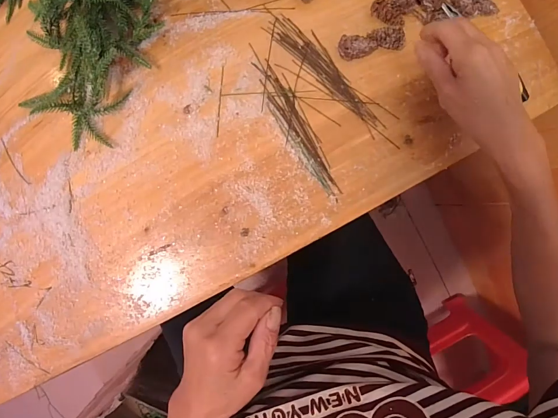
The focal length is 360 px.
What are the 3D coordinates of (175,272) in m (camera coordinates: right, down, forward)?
(-0.094, 0.057, 0.311)

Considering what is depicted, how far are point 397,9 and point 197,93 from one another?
20.7 centimetres

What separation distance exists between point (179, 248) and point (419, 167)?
0.761 ft

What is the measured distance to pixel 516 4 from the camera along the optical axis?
31.7 cm

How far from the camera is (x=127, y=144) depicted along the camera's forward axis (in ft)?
1.012

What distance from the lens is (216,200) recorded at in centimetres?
31.1

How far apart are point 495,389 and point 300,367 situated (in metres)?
0.505

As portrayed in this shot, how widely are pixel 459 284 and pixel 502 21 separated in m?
0.938

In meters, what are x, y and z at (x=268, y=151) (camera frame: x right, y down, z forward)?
(-0.010, -0.050, 0.312)

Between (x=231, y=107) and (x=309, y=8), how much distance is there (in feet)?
0.420

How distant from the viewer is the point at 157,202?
30.9 cm

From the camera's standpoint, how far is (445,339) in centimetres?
85.3

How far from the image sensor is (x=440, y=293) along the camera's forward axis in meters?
1.040

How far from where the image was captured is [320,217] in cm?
31.4

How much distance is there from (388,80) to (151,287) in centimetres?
29.4

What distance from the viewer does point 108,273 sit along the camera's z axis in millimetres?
311

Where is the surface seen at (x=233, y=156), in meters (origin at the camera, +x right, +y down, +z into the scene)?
(-0.040, -0.045, 0.311)

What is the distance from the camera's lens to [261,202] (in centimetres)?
31.1
